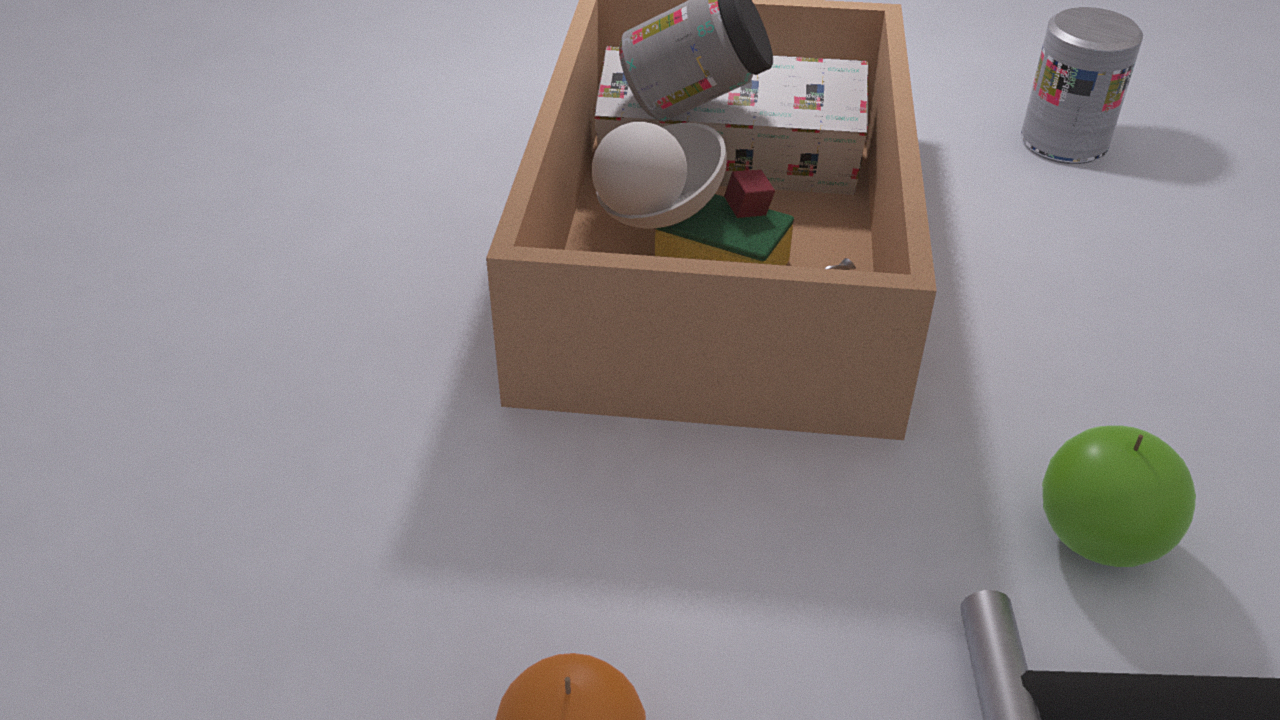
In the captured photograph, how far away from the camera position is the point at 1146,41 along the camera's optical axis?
1164mm

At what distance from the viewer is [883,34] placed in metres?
0.934

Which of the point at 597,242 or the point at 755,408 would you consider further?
the point at 597,242

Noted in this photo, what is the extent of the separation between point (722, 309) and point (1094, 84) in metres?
0.444

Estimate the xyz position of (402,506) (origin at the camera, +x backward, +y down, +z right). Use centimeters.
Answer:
(-69.8, 8.7, -14.2)

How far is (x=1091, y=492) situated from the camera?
0.628 metres

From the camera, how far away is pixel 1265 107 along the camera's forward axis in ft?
3.494

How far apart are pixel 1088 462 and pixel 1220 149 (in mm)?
512

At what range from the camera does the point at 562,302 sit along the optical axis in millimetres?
700

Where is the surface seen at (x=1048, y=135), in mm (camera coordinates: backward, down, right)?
(-979, -188, 342)

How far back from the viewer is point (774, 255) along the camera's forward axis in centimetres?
83.7

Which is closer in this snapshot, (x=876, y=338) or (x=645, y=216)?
(x=876, y=338)

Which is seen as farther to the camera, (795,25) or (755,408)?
(795,25)

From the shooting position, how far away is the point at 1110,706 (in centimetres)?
57.5

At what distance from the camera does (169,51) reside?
113.8 cm

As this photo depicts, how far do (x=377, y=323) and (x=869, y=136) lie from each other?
1.444ft

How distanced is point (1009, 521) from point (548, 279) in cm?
30.8
